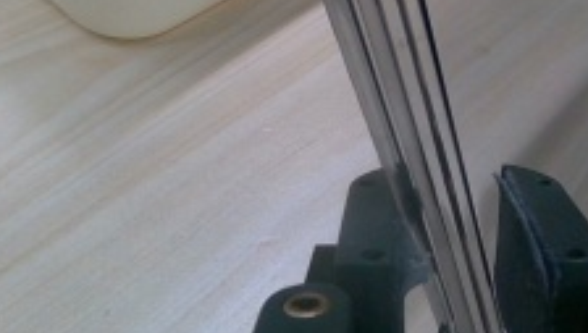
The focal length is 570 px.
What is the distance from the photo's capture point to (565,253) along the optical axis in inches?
2.87

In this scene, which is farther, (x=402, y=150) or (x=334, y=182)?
(x=334, y=182)

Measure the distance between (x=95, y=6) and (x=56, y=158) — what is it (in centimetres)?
5.6

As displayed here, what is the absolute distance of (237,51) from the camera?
0.759ft

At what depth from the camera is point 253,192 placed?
196mm

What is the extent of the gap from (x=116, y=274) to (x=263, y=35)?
11.0cm

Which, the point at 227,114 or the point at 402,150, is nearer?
the point at 402,150

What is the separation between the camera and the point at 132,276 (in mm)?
179

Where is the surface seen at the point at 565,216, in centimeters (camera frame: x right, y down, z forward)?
(4.2, 0.8, 8.2)

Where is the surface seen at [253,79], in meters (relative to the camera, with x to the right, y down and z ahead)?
(-0.015, -0.033, 0.223)

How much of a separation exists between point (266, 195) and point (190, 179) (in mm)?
26

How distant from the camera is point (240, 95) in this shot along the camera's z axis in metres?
0.219

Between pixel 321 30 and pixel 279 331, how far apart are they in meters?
0.190

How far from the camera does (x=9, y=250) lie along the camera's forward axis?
183 mm

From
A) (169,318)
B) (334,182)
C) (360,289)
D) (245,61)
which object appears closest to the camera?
(360,289)

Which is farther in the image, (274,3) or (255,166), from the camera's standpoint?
(274,3)

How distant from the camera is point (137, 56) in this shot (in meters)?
0.227

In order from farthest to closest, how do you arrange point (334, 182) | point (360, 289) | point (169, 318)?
point (334, 182)
point (169, 318)
point (360, 289)

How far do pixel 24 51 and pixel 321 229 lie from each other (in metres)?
0.128

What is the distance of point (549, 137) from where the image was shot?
20.0 cm

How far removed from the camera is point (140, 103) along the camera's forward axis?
0.705 ft

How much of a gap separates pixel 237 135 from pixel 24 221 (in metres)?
0.070

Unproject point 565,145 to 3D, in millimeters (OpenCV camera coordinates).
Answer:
(101, -8, 198)
